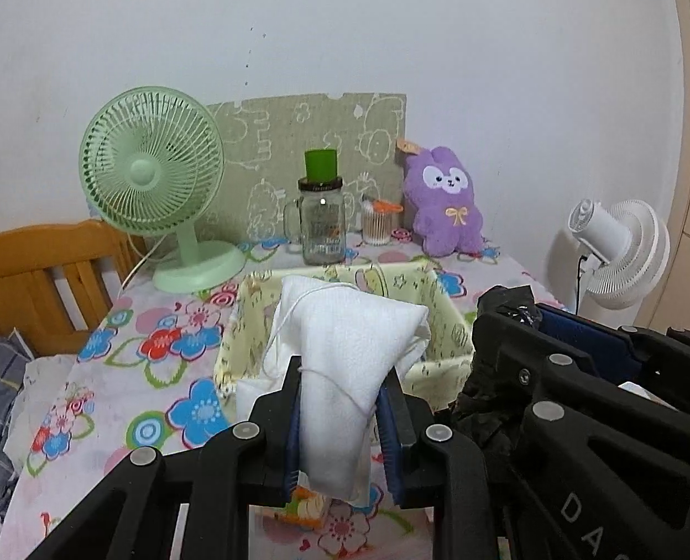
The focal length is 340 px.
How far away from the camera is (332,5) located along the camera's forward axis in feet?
1.553

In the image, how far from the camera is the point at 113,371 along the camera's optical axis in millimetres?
340

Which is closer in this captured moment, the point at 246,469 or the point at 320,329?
the point at 246,469

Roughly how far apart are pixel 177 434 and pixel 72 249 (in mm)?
568

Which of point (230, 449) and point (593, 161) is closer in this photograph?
point (230, 449)

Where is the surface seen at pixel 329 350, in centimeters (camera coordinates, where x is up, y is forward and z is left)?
(-2.1, 10.0, 0.5)

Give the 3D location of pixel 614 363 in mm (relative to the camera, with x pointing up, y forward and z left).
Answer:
(-28, 86, -92)

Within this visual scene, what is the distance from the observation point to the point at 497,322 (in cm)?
11.1

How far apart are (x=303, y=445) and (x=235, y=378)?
0.146 meters

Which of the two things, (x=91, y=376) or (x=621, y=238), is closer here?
(x=91, y=376)

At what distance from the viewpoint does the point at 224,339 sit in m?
0.252

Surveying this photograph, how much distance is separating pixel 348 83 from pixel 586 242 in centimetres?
62.3

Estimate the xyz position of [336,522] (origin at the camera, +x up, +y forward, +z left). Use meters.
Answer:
(-0.182, 0.208, 0.005)

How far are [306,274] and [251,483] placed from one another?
0.945 feet

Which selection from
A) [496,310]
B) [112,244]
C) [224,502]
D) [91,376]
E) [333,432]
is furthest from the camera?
[112,244]

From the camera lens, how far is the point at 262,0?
1.471 ft

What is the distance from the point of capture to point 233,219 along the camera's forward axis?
2.129 feet

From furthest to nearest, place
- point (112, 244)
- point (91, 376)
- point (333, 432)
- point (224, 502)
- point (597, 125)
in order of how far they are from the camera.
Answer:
1. point (597, 125)
2. point (112, 244)
3. point (91, 376)
4. point (333, 432)
5. point (224, 502)

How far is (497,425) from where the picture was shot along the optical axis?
0.323 ft

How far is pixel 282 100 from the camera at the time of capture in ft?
1.826

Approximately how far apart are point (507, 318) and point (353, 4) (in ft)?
2.104

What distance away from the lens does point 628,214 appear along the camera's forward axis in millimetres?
617

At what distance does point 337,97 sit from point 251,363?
50.7cm
